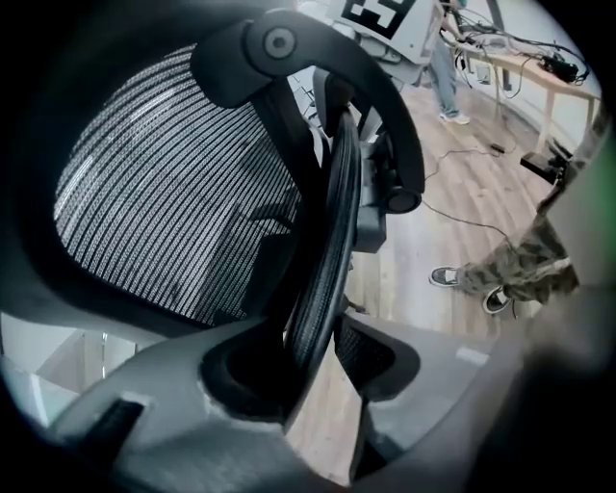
<question>What's the difference between how far the point at <432, 218> is and how far the point at <429, 296> is from the camera?</question>
<answer>About 0.136 m</answer>
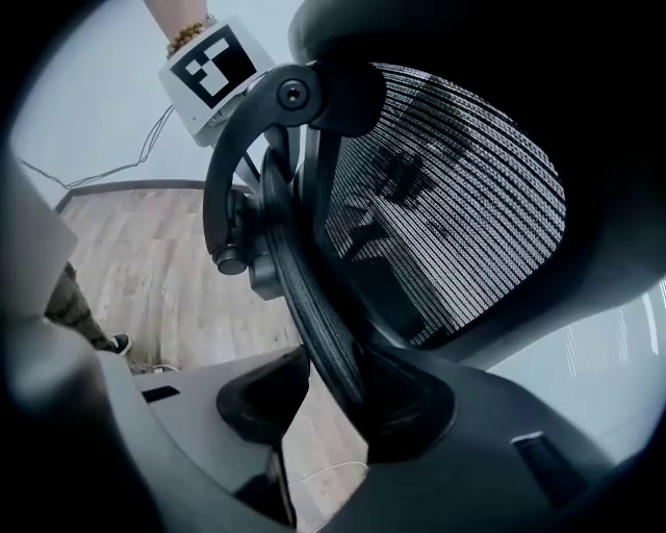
<question>What's the difference between how far the point at <187, 245> is and how far the point at <216, 319> is from the camera?</question>
<answer>About 0.126 m</answer>
